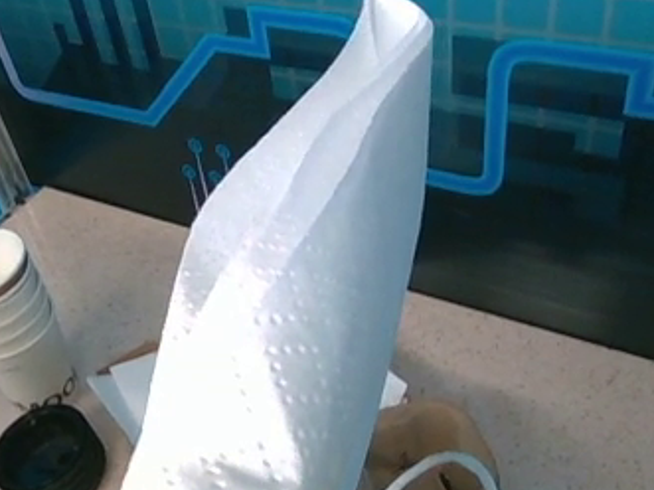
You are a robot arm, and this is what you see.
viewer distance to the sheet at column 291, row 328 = 0.074 m
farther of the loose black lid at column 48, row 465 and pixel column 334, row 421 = the loose black lid at column 48, row 465
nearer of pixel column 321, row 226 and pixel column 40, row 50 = pixel column 321, row 226
